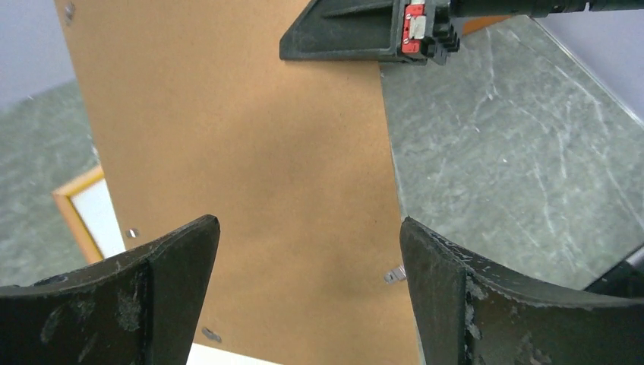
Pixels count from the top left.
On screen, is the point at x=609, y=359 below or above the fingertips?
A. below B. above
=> A
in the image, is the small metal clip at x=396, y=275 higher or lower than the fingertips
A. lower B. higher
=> A
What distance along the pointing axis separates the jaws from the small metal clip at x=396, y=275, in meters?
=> 0.006 m
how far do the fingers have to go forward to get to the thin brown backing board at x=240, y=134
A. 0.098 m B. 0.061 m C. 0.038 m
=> A
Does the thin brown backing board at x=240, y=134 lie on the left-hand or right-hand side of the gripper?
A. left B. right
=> A
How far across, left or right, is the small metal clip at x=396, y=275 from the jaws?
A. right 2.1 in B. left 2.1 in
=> A
